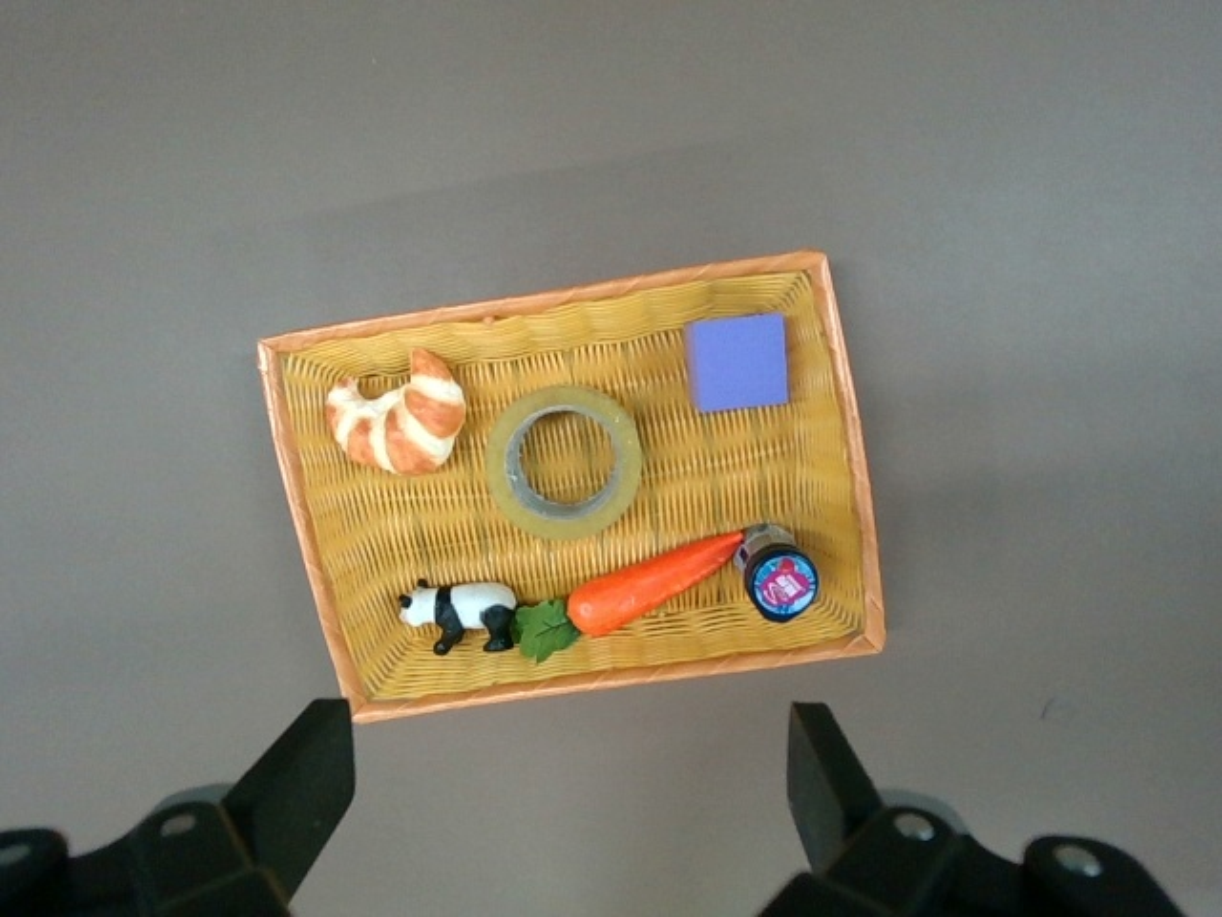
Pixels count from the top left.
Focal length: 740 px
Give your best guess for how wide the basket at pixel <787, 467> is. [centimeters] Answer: Approximately 27.9 cm.
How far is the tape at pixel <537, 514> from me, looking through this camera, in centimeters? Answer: 52.7 cm, roughly.
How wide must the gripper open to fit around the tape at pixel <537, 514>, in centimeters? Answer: About 10.8 cm, judging by the image.
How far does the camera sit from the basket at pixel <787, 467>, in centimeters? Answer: The camera is 56.1 cm from the basket at pixel <787, 467>.
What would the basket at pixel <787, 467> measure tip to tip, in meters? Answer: I'd guess 0.396 m.
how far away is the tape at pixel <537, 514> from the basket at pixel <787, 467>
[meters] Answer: approx 0.192 m
